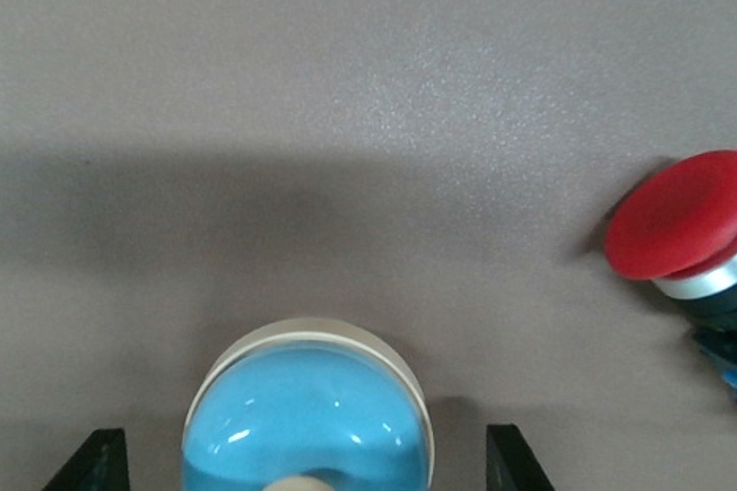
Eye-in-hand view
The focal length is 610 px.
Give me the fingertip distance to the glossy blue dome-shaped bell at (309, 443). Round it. Around 0.04 meters
